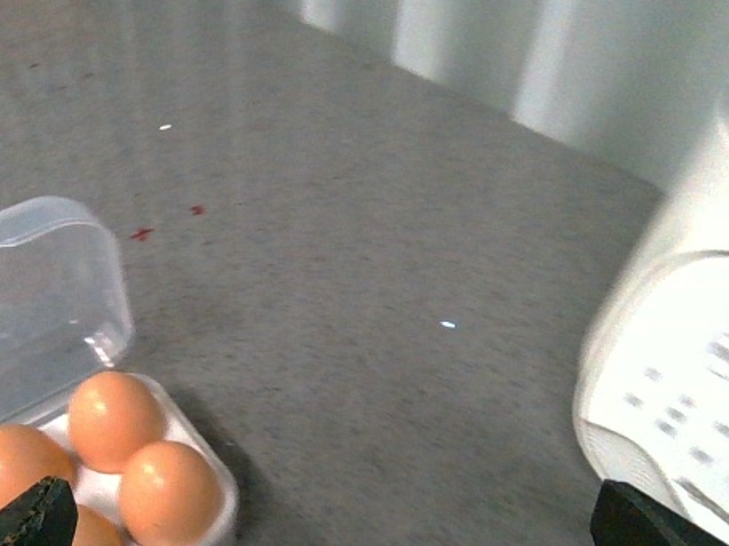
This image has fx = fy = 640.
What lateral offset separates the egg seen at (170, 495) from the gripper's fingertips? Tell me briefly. 4.7cm to the left, more or less.
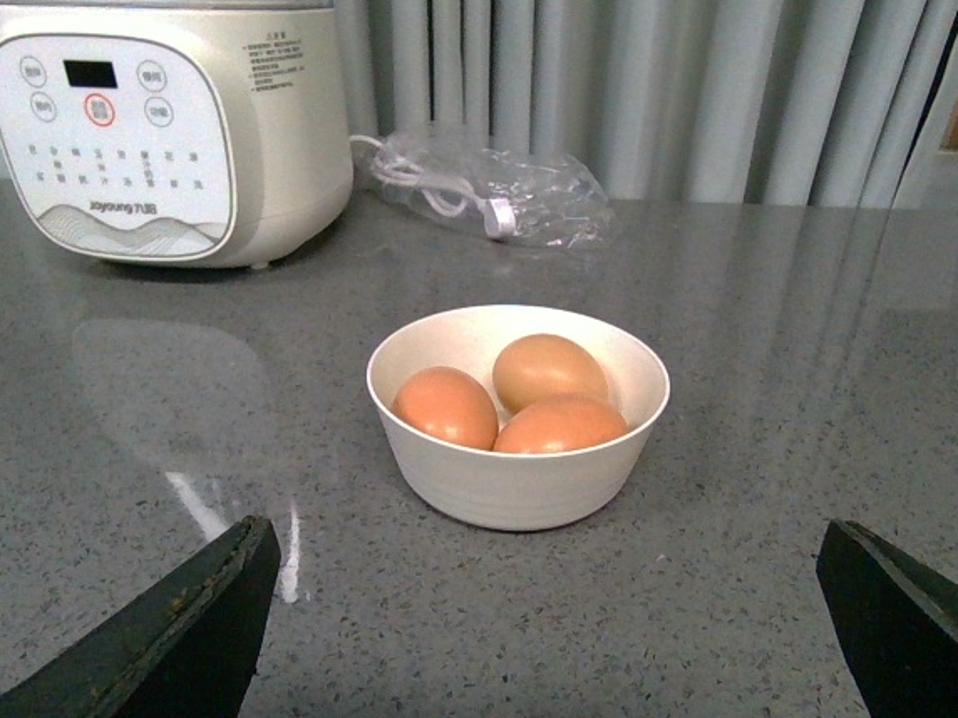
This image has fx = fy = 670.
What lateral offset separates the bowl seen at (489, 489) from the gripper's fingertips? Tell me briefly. 0.6cm to the left, more or less.
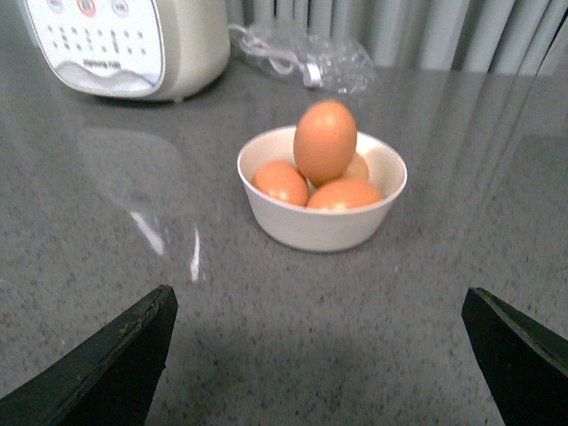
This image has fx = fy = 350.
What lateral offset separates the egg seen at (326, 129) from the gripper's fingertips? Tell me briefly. 1.8cm to the right, more or less.
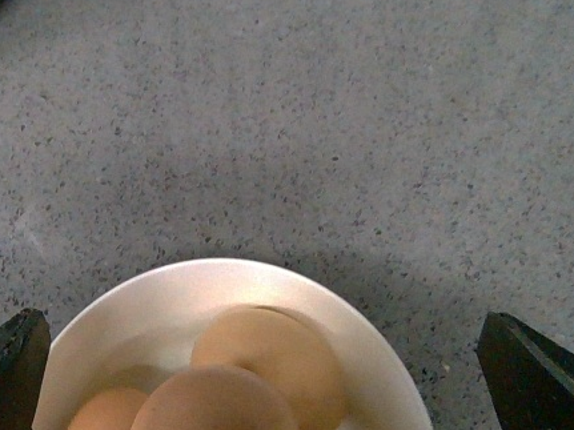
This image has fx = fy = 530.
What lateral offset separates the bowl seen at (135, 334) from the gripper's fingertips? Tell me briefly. 3.4cm to the left, more or less.
